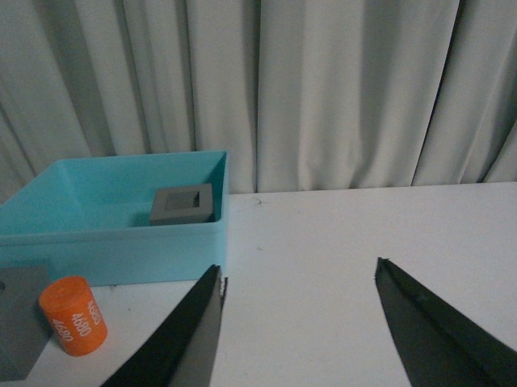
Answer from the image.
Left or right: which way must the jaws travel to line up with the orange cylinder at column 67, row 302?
left
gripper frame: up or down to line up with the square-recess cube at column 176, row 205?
down
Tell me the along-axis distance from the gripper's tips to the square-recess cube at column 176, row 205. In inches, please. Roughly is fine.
approximately 13 in
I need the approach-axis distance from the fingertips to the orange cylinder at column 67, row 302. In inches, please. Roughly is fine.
approximately 6 in
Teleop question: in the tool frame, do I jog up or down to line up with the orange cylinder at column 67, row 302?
down
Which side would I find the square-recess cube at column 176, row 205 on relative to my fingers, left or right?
left
